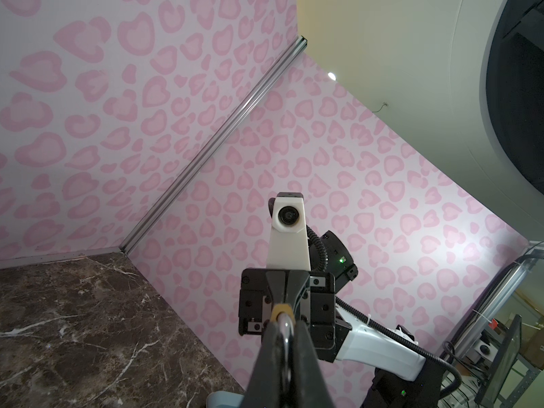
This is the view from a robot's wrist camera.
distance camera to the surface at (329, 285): 25 cm
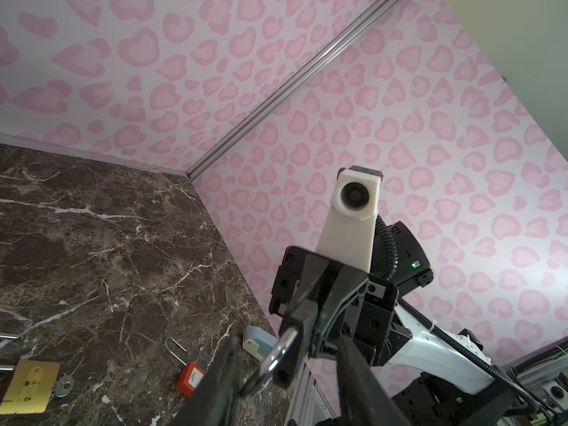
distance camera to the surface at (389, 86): 72 cm
